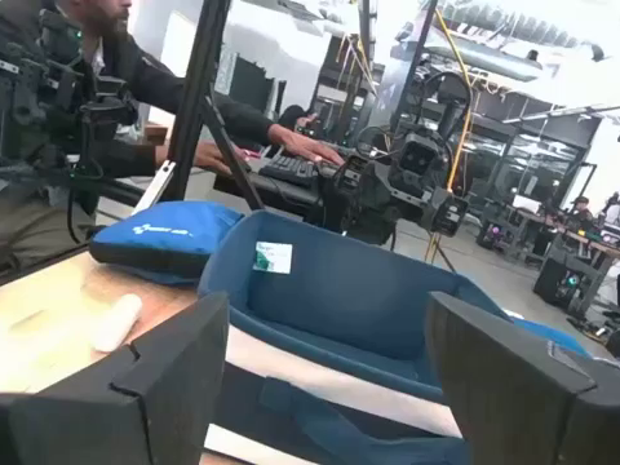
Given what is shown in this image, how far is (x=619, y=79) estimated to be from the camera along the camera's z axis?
15.945 feet

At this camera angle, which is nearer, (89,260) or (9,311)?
(9,311)

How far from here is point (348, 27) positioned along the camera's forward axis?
4839 millimetres

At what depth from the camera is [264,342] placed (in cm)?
24.4

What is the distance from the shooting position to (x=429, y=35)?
1.071 metres

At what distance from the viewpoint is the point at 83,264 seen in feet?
1.664

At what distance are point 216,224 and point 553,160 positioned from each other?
582.0 cm

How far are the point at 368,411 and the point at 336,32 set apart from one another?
522.8cm

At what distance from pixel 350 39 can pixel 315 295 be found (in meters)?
4.944

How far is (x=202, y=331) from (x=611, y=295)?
5.379m

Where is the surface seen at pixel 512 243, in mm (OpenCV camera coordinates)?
(2645, 145, 5547)

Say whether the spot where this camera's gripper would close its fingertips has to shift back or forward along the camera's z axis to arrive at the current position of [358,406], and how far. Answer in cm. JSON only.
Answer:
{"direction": "forward", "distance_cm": 14.7}

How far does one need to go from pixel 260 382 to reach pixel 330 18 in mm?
5270

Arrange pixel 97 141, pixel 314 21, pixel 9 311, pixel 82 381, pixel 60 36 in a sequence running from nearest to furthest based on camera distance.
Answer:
1. pixel 82 381
2. pixel 9 311
3. pixel 60 36
4. pixel 97 141
5. pixel 314 21

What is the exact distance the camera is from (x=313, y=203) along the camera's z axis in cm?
109.5

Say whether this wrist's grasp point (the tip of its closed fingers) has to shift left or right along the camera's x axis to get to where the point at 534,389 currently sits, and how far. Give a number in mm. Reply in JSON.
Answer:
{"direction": "right", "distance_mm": 30}

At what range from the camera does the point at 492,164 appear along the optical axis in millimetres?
5541

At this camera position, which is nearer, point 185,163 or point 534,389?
point 534,389

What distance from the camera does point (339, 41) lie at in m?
4.888

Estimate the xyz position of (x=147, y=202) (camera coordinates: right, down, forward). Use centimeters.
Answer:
(-28.1, -5.2, 71.1)

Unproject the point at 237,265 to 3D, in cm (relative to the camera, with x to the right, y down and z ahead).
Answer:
(-7.6, 3.4, 43.0)

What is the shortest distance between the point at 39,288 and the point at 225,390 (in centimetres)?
28.1

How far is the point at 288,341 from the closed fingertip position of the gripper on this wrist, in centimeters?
13.9

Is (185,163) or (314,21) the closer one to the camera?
(185,163)

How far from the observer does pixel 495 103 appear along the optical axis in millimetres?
5420

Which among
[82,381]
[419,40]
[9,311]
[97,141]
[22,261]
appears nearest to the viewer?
[82,381]

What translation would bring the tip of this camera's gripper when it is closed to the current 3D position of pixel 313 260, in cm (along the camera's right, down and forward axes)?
(-0.3, 1.6, 41.6)
